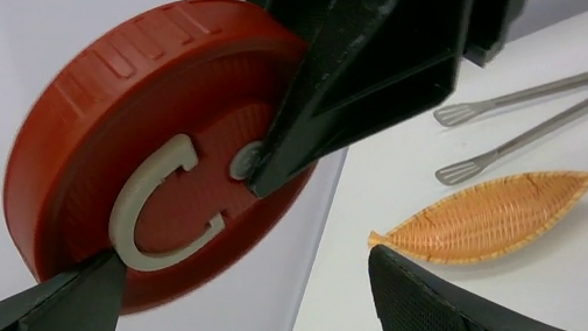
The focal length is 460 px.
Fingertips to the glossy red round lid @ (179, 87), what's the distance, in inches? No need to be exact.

2 inches

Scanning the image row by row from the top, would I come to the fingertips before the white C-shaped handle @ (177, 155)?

No

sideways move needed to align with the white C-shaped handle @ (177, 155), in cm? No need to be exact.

Left: 2 centimetres

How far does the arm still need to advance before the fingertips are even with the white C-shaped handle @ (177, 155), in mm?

11 millimetres

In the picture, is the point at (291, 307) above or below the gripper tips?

Below

